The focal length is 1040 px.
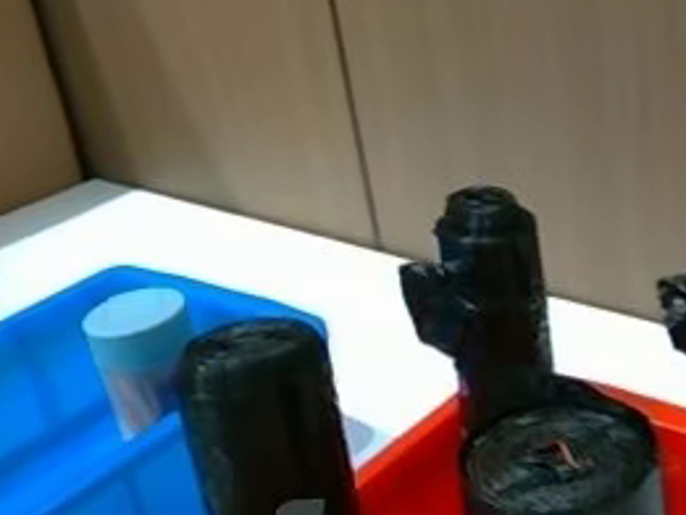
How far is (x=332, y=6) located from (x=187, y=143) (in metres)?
0.246

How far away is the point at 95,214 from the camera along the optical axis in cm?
95.5

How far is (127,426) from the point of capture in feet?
1.814

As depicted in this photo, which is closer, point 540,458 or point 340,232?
point 540,458

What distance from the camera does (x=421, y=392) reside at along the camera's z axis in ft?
1.928

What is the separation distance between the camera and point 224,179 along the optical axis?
885mm

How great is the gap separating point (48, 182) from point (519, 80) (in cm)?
56.2

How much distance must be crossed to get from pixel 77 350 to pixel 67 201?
1.329 feet

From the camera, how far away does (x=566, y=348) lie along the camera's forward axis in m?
0.599

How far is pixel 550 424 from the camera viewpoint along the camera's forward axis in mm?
246

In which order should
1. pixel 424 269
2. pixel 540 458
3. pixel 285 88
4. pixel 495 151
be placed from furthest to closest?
pixel 285 88, pixel 495 151, pixel 424 269, pixel 540 458

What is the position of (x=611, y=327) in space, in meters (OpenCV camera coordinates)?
(0.161, 0.042, 0.610)

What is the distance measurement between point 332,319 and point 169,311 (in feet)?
0.568

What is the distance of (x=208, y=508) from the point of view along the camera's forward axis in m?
0.321

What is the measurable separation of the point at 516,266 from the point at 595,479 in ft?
0.515

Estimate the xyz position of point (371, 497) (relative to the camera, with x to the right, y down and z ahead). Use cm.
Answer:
(1.2, 9.1, 40.1)

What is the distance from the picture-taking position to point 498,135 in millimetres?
636

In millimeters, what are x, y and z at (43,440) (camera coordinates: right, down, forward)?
(-160, 99, 607)

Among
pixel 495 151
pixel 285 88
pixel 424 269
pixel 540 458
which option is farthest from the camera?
pixel 285 88

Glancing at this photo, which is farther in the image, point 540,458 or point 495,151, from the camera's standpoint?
point 495,151

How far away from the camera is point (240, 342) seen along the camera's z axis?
1.005 feet

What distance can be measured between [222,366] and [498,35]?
1.204 feet
